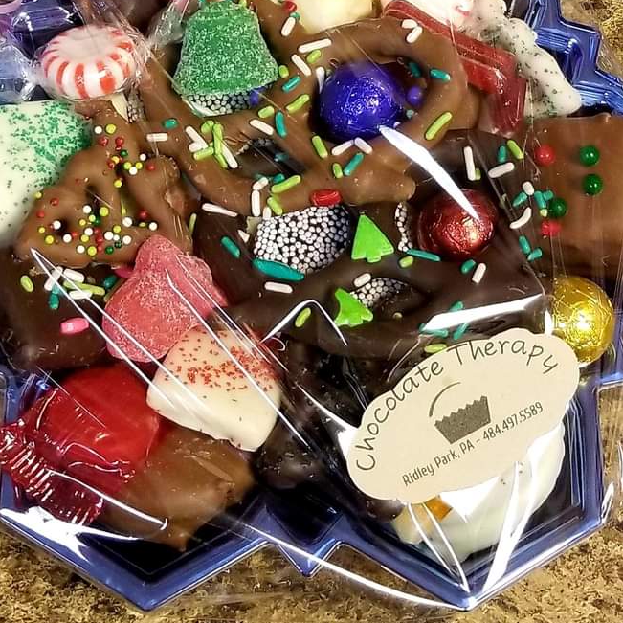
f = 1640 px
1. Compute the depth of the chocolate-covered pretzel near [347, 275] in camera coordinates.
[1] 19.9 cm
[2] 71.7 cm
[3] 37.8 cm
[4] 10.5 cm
[3] 37.8 cm
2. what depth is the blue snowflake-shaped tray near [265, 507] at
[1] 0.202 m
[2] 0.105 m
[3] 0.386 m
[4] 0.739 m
[3] 0.386 m
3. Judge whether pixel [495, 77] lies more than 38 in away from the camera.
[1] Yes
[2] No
[2] No
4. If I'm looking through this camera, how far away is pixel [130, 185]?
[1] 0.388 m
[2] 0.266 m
[1] 0.388 m
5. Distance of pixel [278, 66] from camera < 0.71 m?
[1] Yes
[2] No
[1] Yes
